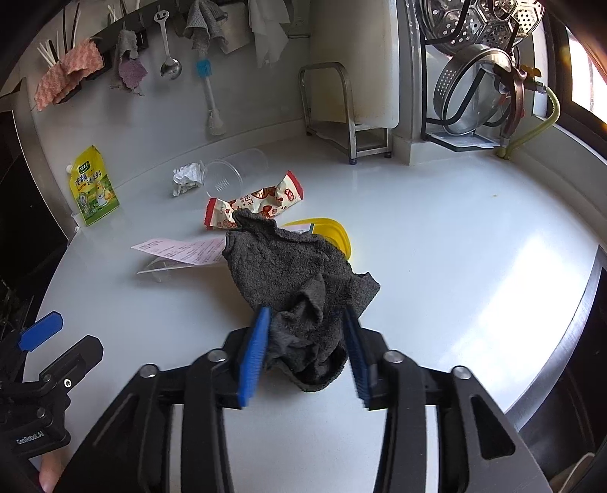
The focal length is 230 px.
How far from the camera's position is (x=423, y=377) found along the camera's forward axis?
6.3cm

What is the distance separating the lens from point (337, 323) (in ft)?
0.424

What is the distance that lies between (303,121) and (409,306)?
0.484 metres

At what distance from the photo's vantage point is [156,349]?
16.3 cm

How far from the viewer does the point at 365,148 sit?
1.110 ft

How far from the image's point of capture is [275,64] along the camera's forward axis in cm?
36.3

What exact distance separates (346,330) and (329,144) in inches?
16.50

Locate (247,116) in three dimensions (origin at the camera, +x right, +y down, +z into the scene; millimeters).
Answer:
(-126, -314, 434)

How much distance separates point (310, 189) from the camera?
0.306 metres

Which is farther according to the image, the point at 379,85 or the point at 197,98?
the point at 197,98

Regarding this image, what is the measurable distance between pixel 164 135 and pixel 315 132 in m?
0.335

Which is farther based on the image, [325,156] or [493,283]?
[325,156]

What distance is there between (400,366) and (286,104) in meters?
0.540

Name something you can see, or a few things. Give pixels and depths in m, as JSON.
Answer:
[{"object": "pink receipt", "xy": [182, 248], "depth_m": 0.205}, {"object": "yellow lid", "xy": [334, 231], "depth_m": 0.213}, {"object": "dark grey cloth", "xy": [288, 266], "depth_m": 0.151}]

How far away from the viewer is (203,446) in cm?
3.9

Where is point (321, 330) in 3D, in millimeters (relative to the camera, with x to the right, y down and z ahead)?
(9, 41, 127)

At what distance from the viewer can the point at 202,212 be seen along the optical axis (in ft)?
1.006

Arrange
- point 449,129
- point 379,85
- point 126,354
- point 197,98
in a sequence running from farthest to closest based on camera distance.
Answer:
point 197,98, point 449,129, point 379,85, point 126,354
